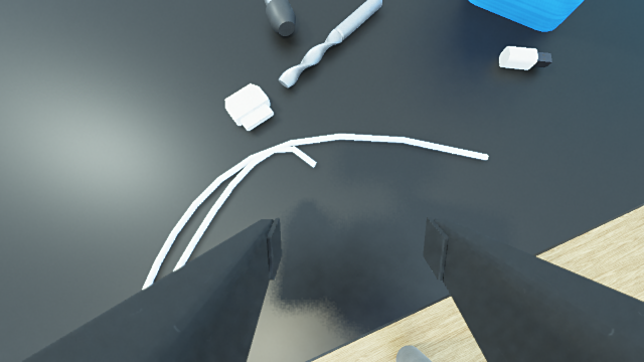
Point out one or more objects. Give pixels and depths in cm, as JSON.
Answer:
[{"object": "plug", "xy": [249, 107], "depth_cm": 18.7}]

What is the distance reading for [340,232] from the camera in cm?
17.4

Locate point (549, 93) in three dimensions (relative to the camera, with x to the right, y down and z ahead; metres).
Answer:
(0.170, -0.066, 0.204)

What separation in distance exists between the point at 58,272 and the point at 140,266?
4.9 cm

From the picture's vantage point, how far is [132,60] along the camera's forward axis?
209mm

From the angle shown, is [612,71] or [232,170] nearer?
[232,170]

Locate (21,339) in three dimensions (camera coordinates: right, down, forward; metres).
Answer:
(-0.171, 0.090, 0.155)

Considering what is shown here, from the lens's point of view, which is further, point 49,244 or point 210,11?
point 210,11

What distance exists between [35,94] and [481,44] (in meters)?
0.34

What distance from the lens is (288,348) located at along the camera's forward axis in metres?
0.15

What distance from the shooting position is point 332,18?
22.2 centimetres

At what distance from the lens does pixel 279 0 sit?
202mm

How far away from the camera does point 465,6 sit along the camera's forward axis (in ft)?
0.75

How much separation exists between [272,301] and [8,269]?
162 mm

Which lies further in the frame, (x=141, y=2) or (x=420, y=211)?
(x=141, y=2)

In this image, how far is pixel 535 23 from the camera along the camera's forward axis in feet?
0.71

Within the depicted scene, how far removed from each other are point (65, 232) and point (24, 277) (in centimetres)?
3.2

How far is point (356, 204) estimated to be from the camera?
179 millimetres
